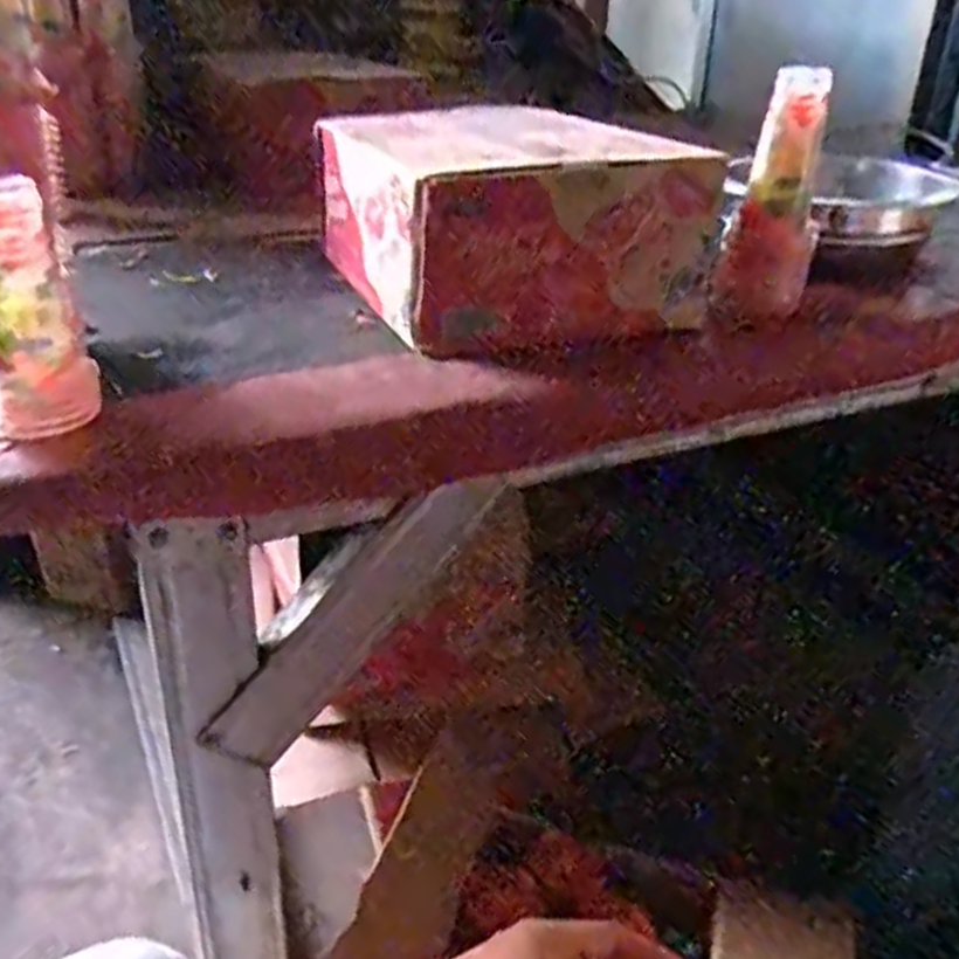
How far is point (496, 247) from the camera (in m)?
0.720
